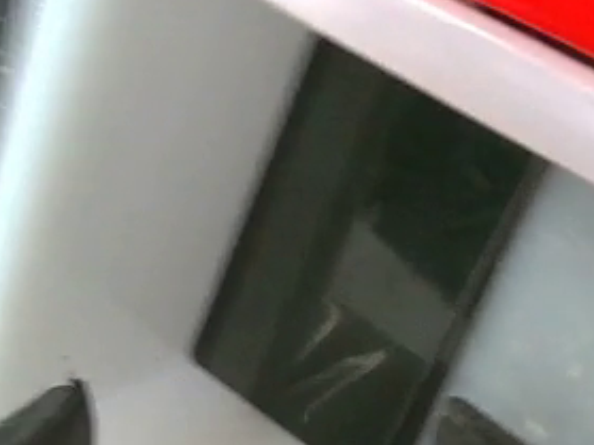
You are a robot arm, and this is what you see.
The depth of the point at [190, 203] exceeds that of the point at [22, 326] by 2.7 cm.
The distance from the camera to the dark card seen at [352, 286] comes out to 20.0 cm.
The white bin seen at [109, 192] appears at a camera distance of 16.1 cm.
The point at [456, 184] appears at a camera distance of 18.6 cm.
Seen from the camera, the point at [380, 377] lies at a depth of 20.0 cm.
The scene depth at the point at [322, 24] is 11.5 cm.
